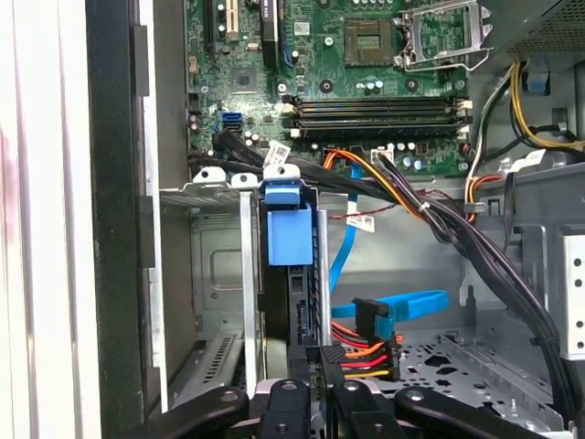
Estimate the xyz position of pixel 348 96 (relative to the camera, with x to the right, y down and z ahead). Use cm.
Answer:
(5.1, -11.0, 31.5)

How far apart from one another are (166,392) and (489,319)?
0.26 meters

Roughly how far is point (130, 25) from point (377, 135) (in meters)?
0.21

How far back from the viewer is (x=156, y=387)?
162mm

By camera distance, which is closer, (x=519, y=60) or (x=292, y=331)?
(x=292, y=331)

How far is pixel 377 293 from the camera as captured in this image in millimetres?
332

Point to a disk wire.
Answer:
[360,358]

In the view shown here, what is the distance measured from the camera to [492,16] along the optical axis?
0.29 meters

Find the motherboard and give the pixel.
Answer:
[366, 82]

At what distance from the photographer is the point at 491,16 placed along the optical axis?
0.29 meters

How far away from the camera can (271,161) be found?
9.64 inches

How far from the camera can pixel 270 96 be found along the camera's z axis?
312 millimetres

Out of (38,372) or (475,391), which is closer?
(475,391)

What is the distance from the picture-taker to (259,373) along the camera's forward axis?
177mm

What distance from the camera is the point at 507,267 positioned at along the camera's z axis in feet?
0.75

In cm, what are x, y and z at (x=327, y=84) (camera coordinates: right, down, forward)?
(3.2, -12.0, 31.4)

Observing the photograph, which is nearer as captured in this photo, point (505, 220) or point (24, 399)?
point (505, 220)

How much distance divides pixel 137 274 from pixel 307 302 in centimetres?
7.9

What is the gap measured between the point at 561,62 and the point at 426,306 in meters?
0.27
